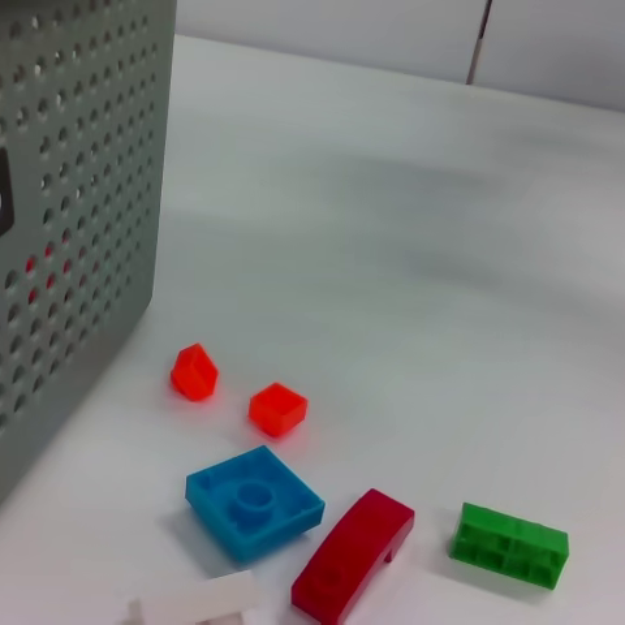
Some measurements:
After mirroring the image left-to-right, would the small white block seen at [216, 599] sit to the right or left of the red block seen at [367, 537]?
Right.
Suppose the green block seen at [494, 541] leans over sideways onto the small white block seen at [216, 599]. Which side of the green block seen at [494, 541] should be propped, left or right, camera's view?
Left.
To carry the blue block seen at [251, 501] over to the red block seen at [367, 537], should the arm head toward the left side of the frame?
No.
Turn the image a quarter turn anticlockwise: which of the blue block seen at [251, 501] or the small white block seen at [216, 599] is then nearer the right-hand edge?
The small white block.
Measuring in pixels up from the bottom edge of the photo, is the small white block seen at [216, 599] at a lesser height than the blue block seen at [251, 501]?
Yes.
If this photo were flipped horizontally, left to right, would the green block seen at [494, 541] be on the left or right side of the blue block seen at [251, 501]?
Left.
